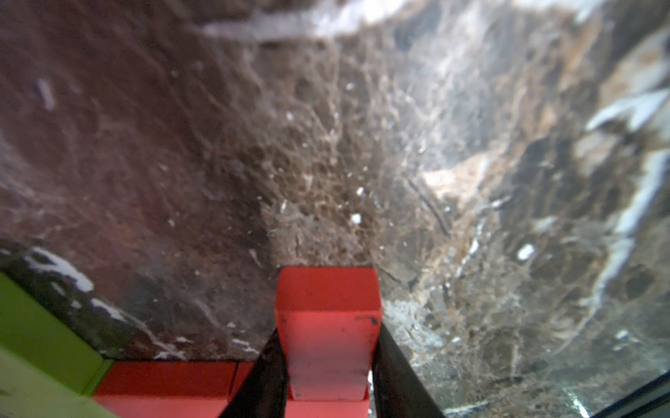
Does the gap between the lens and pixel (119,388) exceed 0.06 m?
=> yes
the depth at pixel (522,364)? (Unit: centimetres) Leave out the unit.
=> 10.9
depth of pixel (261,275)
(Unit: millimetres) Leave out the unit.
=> 78
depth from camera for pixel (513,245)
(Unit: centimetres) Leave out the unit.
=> 6.9
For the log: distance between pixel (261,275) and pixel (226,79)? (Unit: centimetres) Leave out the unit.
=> 5.6
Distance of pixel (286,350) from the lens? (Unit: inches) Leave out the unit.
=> 3.0
